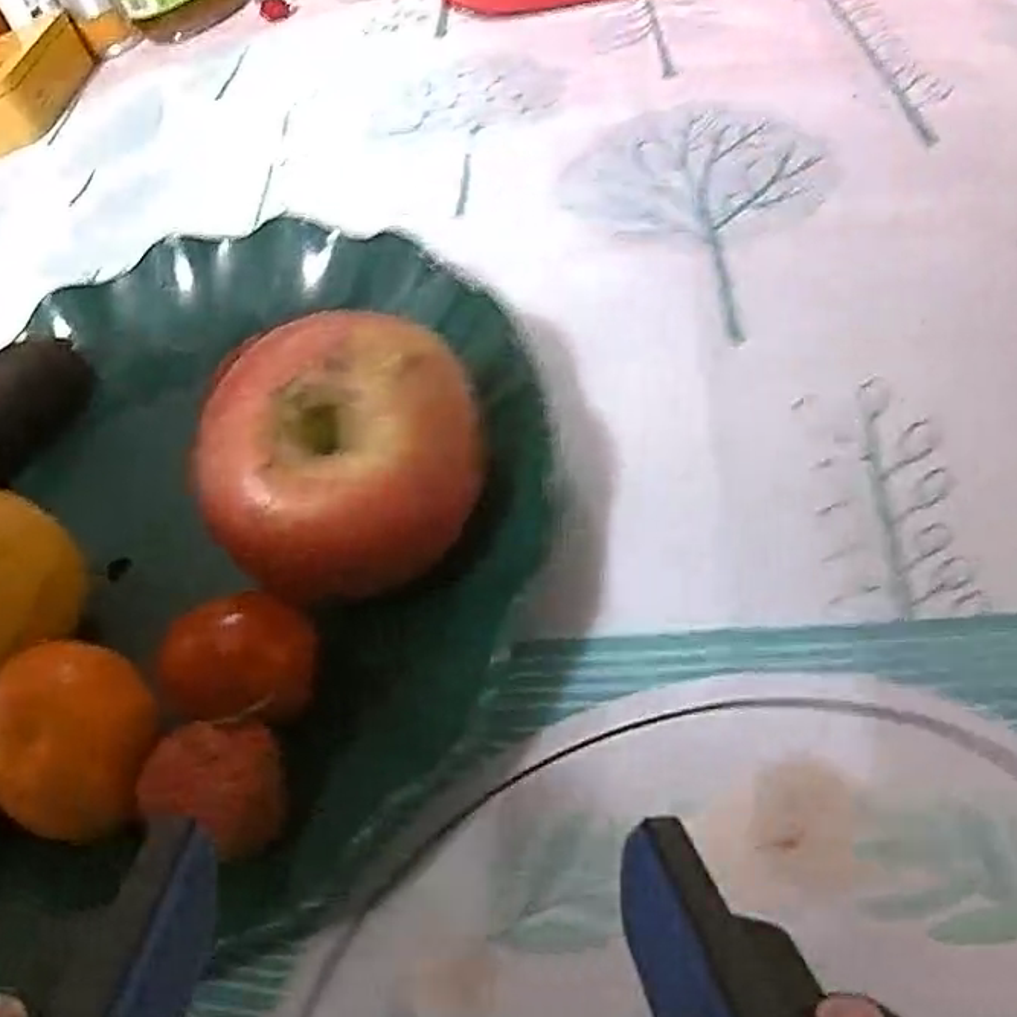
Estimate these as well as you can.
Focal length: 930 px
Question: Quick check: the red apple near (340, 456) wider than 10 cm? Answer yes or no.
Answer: No

